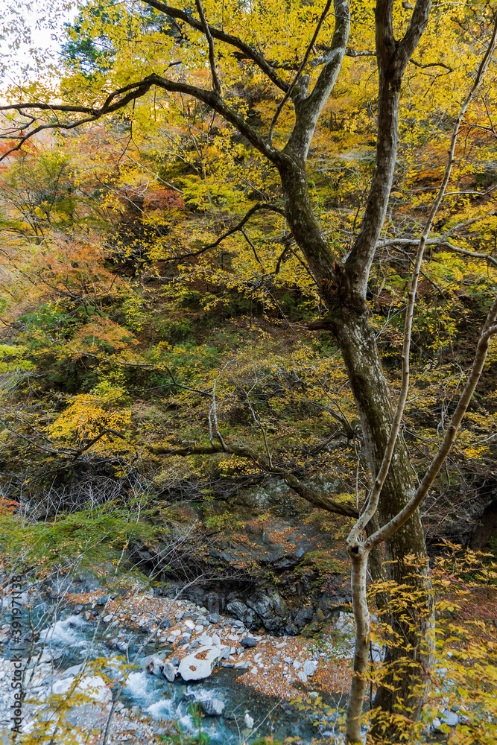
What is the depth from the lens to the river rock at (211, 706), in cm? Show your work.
Edges: (200, 705), (225, 705)
Real span parallel to the image plane ≈ 35.9 cm
Span in pixels = 225 - 200 = 25 px
Focal length ≈ 320 px
Depth = focal length × real span / span in pixels = 320 × 35.9 / 25 = 459.5 cm
